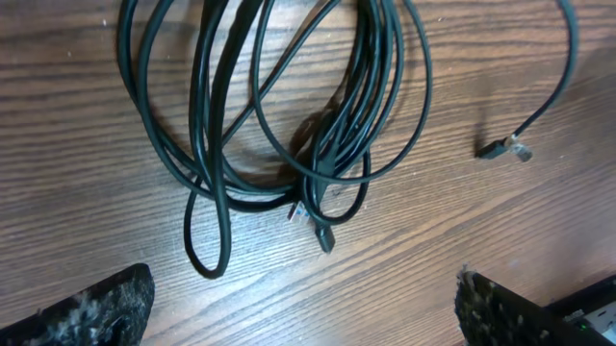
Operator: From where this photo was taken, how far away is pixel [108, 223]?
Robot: 16.2cm
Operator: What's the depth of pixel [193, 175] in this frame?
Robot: 16.6cm
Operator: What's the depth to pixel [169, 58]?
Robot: 14.1cm
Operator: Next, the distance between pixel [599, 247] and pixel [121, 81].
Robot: 51.5cm
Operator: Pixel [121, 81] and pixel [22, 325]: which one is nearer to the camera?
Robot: Pixel [22, 325]
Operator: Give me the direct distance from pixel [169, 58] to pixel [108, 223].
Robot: 9.1cm
